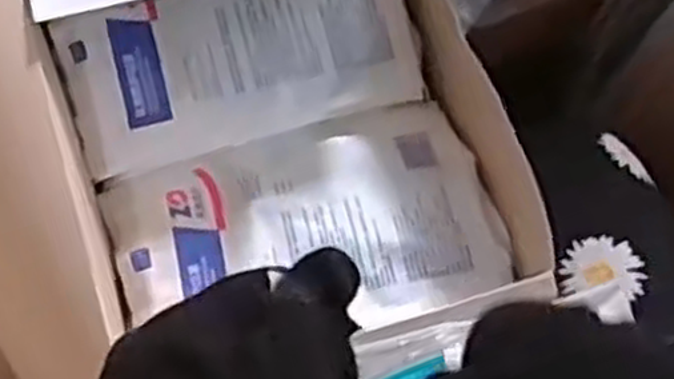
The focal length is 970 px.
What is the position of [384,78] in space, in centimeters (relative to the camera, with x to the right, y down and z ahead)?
(2.5, -5.9, 51.4)

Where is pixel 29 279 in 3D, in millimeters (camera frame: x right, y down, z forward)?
(-144, 42, 447)

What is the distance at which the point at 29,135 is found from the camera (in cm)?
44.6

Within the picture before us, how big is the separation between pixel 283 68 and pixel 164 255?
0.115 meters

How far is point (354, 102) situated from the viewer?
0.509 m

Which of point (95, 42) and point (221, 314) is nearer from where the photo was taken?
point (221, 314)

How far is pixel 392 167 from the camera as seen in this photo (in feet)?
1.637

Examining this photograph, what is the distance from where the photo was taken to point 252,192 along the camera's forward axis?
488 millimetres

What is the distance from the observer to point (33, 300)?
0.447m

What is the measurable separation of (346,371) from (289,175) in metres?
0.205

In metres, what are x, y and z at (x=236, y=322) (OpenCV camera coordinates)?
(-0.030, 0.039, 0.284)

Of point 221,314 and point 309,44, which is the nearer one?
point 221,314

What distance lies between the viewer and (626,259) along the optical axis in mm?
528

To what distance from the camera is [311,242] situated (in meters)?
0.477

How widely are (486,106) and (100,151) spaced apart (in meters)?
0.197

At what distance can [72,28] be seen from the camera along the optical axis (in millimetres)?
501

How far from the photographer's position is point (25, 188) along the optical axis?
1.461ft

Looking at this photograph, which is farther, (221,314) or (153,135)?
(153,135)

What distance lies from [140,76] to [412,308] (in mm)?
182

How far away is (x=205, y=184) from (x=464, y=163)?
0.436 feet

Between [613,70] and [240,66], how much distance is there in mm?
273
